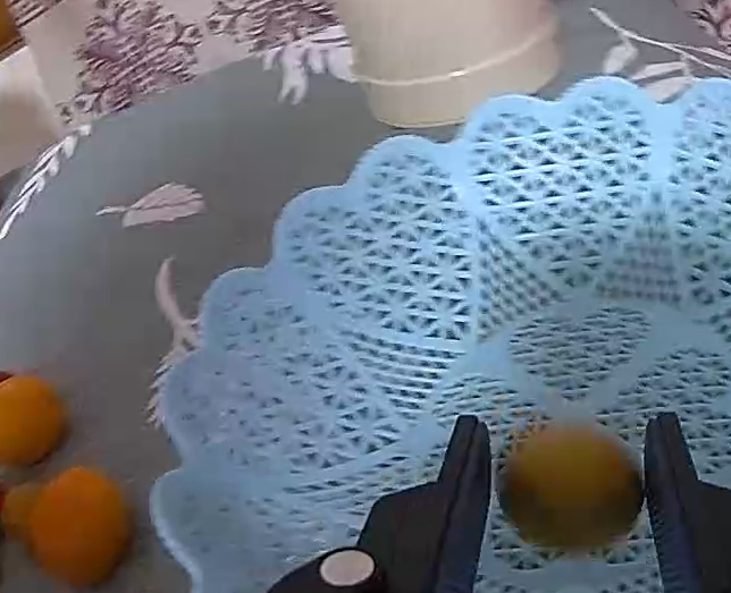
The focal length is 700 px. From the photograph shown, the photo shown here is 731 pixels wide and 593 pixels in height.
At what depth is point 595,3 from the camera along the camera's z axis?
0.422m

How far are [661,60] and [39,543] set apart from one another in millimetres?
363

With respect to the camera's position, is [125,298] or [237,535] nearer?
[237,535]

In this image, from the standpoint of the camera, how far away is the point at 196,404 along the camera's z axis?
7.85 inches

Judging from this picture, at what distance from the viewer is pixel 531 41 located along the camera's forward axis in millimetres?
354

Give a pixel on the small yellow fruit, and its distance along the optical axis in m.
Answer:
[571, 489], 0.111 m

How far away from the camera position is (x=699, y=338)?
0.655 feet

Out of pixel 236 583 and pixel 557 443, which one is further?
pixel 236 583

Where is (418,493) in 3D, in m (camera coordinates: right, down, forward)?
(0.007, 0.029, 0.099)

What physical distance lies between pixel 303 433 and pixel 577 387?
0.086 m

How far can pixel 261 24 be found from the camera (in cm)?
60.8

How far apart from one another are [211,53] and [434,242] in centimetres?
46.6

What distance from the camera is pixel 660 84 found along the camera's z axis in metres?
0.306

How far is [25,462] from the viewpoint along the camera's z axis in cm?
28.4

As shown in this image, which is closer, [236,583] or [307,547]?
[236,583]

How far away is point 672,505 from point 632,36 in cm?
35.1

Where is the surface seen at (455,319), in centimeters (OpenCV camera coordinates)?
(3.2, 0.8, 24.6)

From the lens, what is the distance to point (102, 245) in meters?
0.415

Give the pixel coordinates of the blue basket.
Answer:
[393,290]
